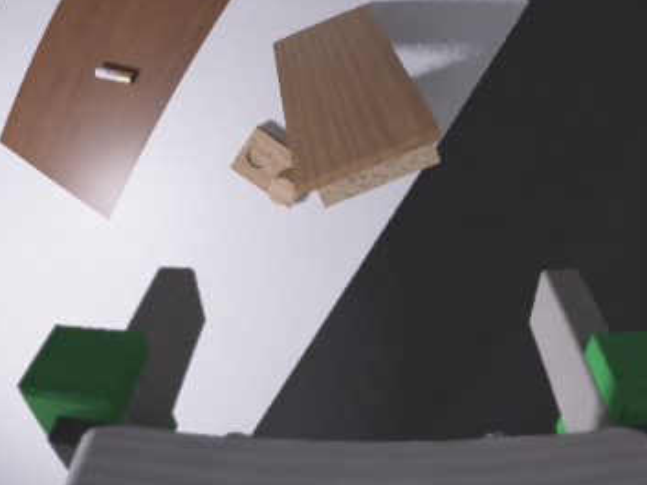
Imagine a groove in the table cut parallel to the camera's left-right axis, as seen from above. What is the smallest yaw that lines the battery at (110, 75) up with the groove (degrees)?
Approximately 15 degrees
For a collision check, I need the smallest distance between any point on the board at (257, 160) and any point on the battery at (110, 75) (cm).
Approximately 16 centimetres
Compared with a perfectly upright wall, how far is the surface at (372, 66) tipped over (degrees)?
Approximately 31 degrees
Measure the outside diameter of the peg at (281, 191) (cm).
Approximately 3 centimetres
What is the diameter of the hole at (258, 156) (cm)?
Approximately 3 centimetres
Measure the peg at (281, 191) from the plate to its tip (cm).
Approximately 6 centimetres
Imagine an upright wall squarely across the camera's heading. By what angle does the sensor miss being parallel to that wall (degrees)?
Approximately 71 degrees
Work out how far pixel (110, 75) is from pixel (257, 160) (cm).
Approximately 21 centimetres
